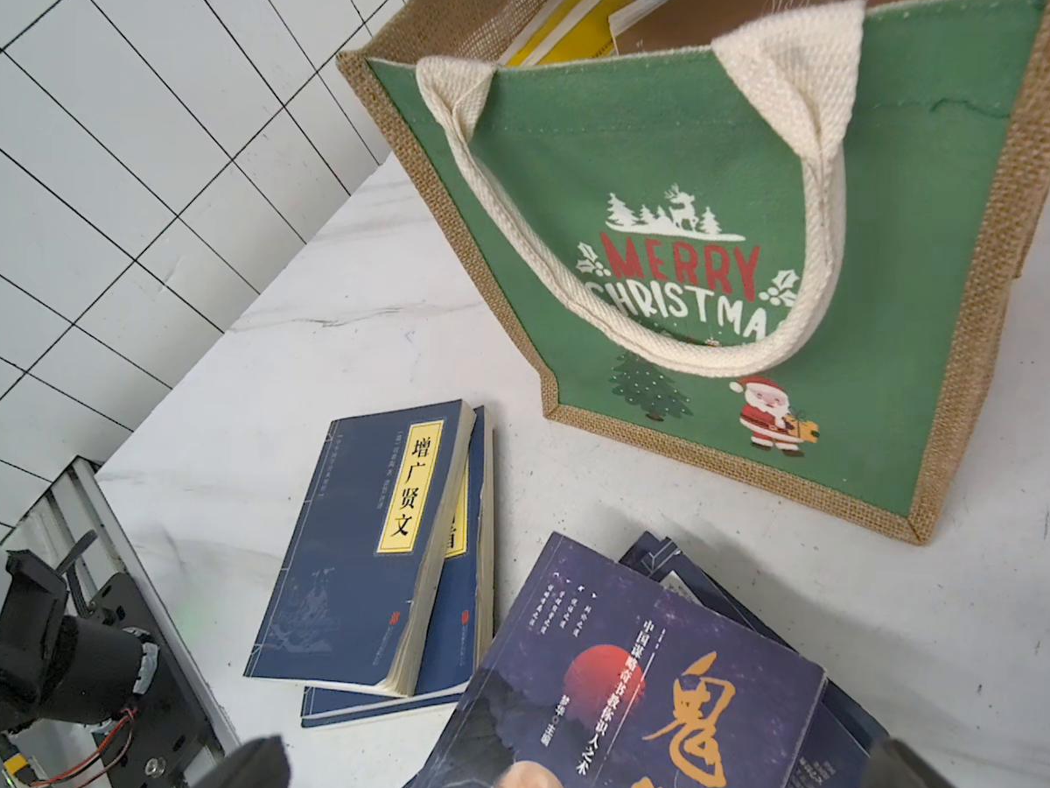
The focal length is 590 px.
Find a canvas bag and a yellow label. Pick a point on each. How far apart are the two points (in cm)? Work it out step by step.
Canvas bag: at (738, 226), depth ≈ 21.5 cm
Yellow label: at (406, 507), depth ≈ 39.9 cm
Gap in the image plane ≈ 20.9 cm
Depth gap = 39.9 - 21.5 = 18.4 cm
Straight-line distance = √(gap in the image plane² + depth gap²) = √(20.9² + 18.4²) = 27.8 cm
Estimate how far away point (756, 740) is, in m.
0.233
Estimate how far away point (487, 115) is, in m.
0.228
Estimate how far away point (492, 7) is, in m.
0.282
